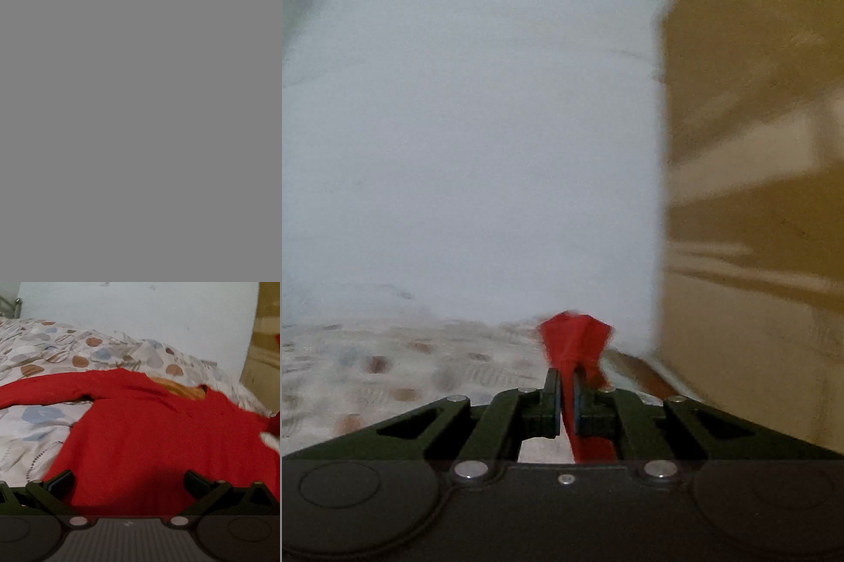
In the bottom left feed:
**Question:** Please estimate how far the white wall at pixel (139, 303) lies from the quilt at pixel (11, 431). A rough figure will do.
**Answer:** 1411 mm.

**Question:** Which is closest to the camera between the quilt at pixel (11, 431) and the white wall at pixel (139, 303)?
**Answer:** The quilt.

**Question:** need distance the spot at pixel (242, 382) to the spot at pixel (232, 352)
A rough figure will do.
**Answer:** 282 mm.

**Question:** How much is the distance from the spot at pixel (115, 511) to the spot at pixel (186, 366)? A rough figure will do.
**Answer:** 565 mm.

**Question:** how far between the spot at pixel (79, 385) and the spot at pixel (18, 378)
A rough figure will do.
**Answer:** 168 mm.

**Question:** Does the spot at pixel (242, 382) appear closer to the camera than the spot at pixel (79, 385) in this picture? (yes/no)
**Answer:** No.

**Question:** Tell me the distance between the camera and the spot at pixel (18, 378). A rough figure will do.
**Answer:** 316 mm.

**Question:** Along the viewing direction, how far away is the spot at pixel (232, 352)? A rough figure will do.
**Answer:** 1289 mm.

